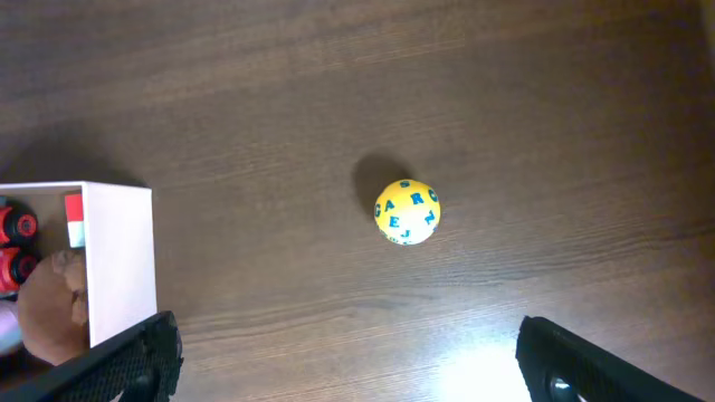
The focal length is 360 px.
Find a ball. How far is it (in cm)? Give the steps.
Pixel: (408, 211)
Opposite edges: (393, 183), (422, 241)
Apparent size = √((422 − 393)² + (241 − 183)²) = 65 px
Real size ≈ 6.3 cm
Depth = focal length × real size / apparent size = 360 × 6.3 / 65 = 34.9 cm
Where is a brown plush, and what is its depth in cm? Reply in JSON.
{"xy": [53, 290], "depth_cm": 32.4}
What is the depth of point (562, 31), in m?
0.422
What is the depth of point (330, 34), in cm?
41.2
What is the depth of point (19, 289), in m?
0.329
